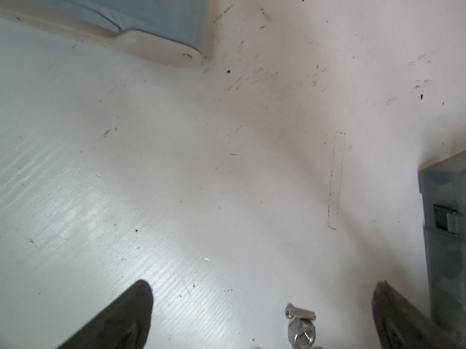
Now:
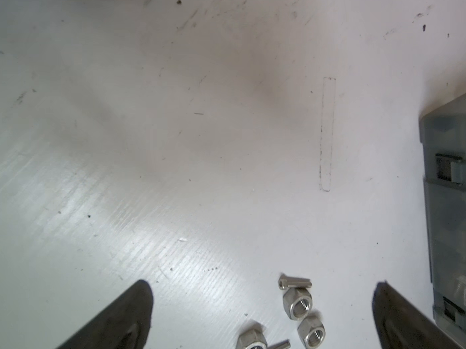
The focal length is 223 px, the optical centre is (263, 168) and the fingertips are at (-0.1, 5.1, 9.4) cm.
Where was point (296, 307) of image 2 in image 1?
[300, 338]
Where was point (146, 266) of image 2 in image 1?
[173, 280]
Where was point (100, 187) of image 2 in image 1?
[149, 207]
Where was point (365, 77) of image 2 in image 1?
[370, 134]
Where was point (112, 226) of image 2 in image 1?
[152, 241]
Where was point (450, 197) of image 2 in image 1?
[448, 246]
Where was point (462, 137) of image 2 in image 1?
[456, 192]
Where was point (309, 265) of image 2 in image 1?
[314, 298]
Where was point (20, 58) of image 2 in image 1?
[110, 105]
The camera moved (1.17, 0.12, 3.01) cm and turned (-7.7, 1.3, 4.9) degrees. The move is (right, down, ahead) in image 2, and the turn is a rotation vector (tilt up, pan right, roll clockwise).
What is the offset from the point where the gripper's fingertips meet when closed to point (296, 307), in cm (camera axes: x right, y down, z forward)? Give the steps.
Match in image 1: (300, 338)
Lens distortion: small, but non-square pixels can throw off triangulation
Depth by eye: about 20.1 cm
Right of the camera: about 3.0 cm
Down from the camera: about 11.7 cm
Offset = (right, down, depth) - fingertips = (3.0, 11.7, 20.1) - (-0.1, 5.1, 9.4) = (3.1, 6.6, 10.7) cm
Between the fingers? no
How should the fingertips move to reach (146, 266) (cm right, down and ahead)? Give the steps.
Match in image 1: (173, 280)
Lens distortion: small
Without the rotation = (173, 280) rotated by (7.7, -1.3, -4.9) degrees = (181, 252)
Shift in x = 181 - 146 = 35 px
Pixels from centre = 181 - 263 = -82 px
Depth = (focal length * move right - pixels from centre * move ahead) / shift = (223 * 1.17 - (-82) * 3.01) / 35 = (260.91 - (-246.82)) / 35 = 507.73 / 35 = 14.5 cm
Right of the camera: about -7.6 cm
Down from the camera: about 5.9 cm
Offset = (right, down, depth) - fingertips = (-7.6, 5.9, 14.5) - (-0.1, 5.1, 9.4) = (-7.5, 0.8, 5.1) cm
Between the fingers? no
